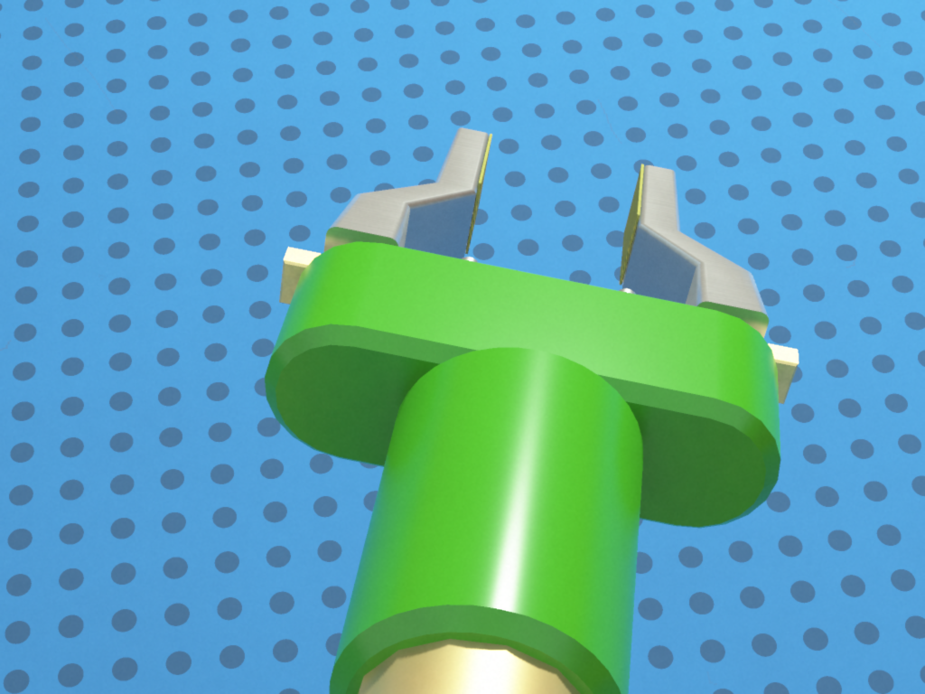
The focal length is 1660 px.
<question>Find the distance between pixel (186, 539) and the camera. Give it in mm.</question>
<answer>About 676 mm.</answer>
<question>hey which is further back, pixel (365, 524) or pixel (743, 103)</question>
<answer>Pixel (743, 103).</answer>
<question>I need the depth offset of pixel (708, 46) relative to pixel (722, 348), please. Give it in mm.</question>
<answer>About 502 mm.</answer>
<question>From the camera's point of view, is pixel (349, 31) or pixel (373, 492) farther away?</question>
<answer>Pixel (349, 31).</answer>
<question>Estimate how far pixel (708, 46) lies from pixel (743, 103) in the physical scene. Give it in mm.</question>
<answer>About 41 mm.</answer>
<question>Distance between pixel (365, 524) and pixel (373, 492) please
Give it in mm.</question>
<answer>About 15 mm.</answer>
